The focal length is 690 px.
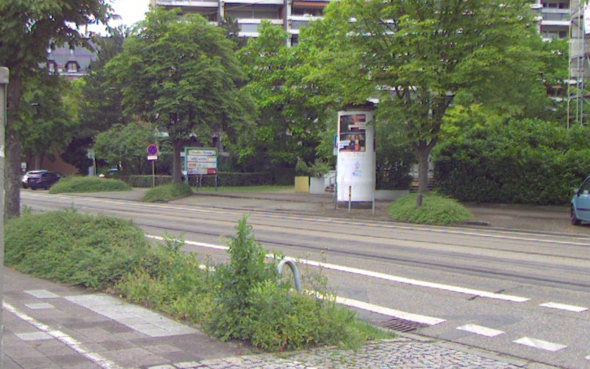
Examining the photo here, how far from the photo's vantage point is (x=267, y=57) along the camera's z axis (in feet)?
163

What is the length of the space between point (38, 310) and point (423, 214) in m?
17.3

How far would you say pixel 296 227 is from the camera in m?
18.3

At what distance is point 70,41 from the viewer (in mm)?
14372

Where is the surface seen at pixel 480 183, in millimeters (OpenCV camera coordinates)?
(7569, -58, 30168)

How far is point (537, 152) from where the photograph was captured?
1120 inches

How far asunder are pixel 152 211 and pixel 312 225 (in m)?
7.66

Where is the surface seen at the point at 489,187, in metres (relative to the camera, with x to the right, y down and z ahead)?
(7.86, 0.13, 29.90)

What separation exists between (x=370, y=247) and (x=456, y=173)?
18.0 meters

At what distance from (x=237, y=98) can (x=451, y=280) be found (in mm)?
32069

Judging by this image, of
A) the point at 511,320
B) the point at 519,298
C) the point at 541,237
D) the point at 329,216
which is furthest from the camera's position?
the point at 329,216

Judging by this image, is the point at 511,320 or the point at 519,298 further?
the point at 519,298

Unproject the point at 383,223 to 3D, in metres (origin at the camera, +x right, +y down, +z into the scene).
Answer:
(2.45, 1.05, 20.25)

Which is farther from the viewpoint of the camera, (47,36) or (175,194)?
(175,194)

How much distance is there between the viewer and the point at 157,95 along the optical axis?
37.4m

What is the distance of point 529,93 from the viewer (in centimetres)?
5419

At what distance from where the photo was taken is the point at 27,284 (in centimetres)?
878

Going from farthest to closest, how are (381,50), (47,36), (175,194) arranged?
(175,194)
(381,50)
(47,36)

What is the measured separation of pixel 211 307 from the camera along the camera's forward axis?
23.4ft

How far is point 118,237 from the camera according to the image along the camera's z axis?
34.5ft

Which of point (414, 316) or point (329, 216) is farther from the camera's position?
point (329, 216)

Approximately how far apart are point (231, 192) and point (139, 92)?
8.71 metres

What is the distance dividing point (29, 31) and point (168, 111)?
2920 cm
